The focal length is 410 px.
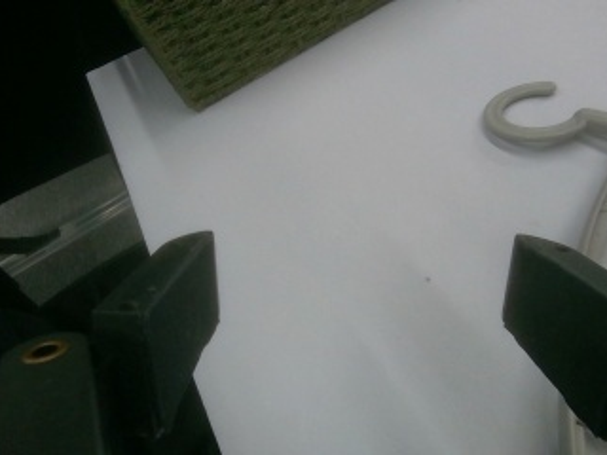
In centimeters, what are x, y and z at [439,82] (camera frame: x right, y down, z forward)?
(10.3, -11.0, 30.5)

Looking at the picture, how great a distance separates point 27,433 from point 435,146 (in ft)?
0.851

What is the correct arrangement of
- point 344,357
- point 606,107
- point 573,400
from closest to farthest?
point 573,400 → point 344,357 → point 606,107

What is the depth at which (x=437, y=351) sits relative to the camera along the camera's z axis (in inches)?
7.48

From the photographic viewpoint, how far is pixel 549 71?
0.279 meters

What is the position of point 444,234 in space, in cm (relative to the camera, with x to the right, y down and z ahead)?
(7.9, 0.4, 22.6)

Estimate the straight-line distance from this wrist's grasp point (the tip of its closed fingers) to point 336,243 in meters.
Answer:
0.133

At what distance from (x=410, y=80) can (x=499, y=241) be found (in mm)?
161

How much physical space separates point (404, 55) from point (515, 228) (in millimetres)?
190

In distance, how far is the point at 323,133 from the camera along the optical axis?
30.8 centimetres

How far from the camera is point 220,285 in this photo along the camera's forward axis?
0.252 metres

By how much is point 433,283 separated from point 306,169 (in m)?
0.124

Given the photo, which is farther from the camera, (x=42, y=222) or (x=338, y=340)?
(x=42, y=222)

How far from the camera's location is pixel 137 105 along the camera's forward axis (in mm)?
411

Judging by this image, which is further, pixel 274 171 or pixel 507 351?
pixel 274 171

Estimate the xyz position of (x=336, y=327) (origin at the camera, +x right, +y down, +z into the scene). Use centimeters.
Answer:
(1.8, 5.1, 21.3)

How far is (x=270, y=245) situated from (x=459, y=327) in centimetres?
12.1

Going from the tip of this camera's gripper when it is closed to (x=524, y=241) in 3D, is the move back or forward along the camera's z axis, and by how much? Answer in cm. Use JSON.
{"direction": "back", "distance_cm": 2.0}

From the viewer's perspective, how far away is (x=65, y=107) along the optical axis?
1.174 meters

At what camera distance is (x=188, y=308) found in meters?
0.083

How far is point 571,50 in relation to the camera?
285 millimetres

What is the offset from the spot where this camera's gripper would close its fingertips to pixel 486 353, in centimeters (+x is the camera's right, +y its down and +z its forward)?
(6.9, 5.1, 7.1)

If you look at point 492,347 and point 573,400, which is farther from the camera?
point 492,347

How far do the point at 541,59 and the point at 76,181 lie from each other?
1505mm

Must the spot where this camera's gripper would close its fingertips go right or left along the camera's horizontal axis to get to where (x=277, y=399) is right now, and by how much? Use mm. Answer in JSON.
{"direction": "left", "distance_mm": 27}

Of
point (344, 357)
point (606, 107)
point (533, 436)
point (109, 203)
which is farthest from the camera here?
point (109, 203)

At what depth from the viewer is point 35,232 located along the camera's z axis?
4.444 feet
